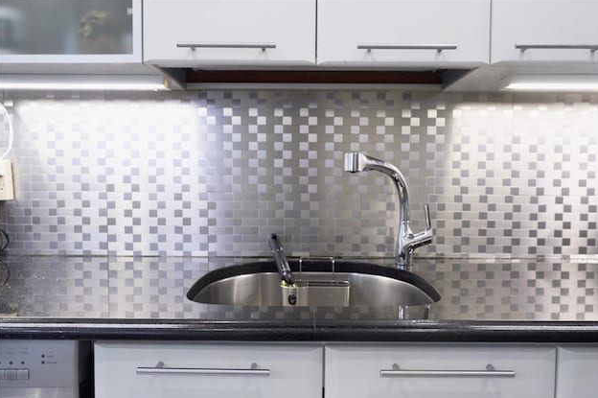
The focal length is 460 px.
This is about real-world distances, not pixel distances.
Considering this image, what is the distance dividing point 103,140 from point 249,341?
0.96 meters

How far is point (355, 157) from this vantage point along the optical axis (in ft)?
4.43

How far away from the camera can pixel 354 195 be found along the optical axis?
156cm

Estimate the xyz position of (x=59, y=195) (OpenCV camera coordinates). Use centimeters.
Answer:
(-81, -1, 157)

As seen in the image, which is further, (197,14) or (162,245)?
(162,245)

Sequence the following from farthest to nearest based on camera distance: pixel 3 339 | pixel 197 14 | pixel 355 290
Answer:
pixel 355 290
pixel 197 14
pixel 3 339

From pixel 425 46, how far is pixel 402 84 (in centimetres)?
36

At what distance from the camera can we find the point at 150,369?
3.12 feet

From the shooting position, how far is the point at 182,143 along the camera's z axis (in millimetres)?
1550

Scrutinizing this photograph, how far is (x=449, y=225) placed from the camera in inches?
61.4

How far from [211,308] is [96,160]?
0.83 m

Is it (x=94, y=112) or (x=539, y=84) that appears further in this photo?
(x=94, y=112)

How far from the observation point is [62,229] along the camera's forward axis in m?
1.58

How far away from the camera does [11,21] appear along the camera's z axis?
4.06ft

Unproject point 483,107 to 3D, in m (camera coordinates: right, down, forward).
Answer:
(0.61, -0.30, 1.53)

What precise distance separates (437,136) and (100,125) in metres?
1.13

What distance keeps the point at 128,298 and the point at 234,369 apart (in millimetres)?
324

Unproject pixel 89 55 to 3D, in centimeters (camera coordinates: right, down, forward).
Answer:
(-54, -37, 120)

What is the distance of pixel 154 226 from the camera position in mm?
1574

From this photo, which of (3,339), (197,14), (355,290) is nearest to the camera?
(3,339)

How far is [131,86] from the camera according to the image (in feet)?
4.42

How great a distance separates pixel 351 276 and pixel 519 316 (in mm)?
610

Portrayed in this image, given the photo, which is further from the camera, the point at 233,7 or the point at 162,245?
the point at 162,245
